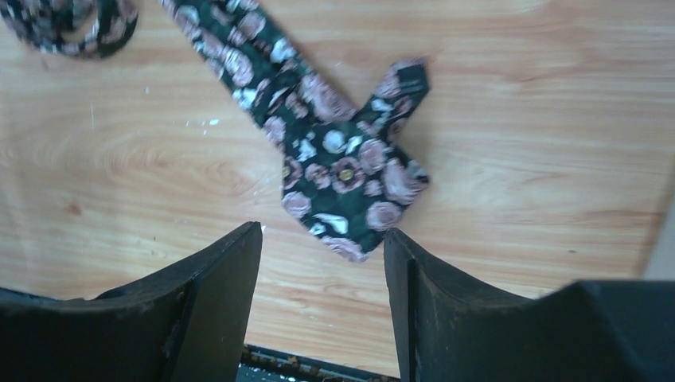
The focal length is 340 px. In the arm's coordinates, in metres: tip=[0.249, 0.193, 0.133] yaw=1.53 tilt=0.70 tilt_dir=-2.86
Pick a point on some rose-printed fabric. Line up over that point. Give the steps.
Rose-printed fabric: pixel (355, 181)
Going straight down, the gripper lands at: (358, 191)
Offset right in the picture ≈ -0.002 m
Offset up in the picture ≈ 0.006 m
Picture right, in the arm's axes = (cos(yaw), sin(yaw)) = (cos(1.53), sin(1.53)) = (0.041, 0.999)
Picture up, in the arm's axes = (-sin(yaw), cos(yaw)) = (-0.999, 0.041)
Move = offset right × picture right + offset up × picture up = -0.002 × (0.041, 0.999) + 0.006 × (-0.999, 0.041) = (-0.006, -0.002) m
New position = tip + move = (0.249, 0.193) + (-0.006, -0.002) = (0.243, 0.191) m
Distance to move = √((-0.006)² + (-0.002)²) = 0.006 m
Already lined up (within 0.02 m)? 0.006 < 0.02, so yes
